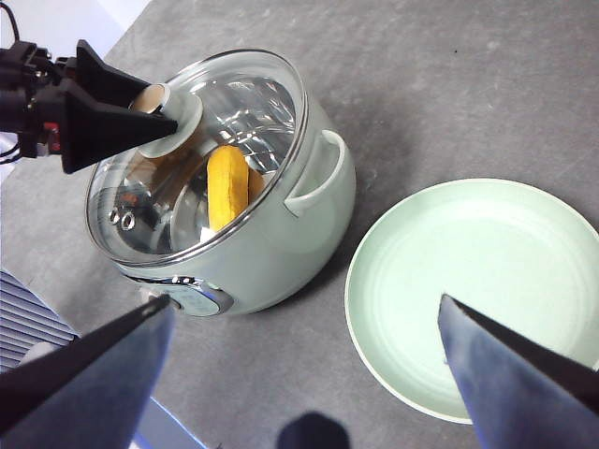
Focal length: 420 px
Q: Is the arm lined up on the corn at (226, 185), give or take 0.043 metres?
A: No.
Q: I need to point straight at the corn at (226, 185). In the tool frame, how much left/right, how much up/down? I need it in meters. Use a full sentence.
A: To line the gripper up with the corn at (226, 185) in its own frame, it should move 0.079 metres to the left and 0.045 metres down.
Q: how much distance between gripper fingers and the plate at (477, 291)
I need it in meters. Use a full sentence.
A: From the end effector fingertips to the plate at (477, 291) it is 0.256 metres.
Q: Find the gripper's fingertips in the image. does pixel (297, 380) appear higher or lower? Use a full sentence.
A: In the image, pixel (297, 380) appears lower than the gripper's fingertips.
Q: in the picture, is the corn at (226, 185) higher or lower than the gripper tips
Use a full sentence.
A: In the picture, the corn at (226, 185) appears higher than the gripper tips.
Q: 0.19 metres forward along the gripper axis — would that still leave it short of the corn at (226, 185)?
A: Yes.
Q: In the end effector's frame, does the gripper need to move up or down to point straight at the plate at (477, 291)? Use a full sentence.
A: To aim directly at the plate at (477, 291), the end effector must shift, in its own frame, down.
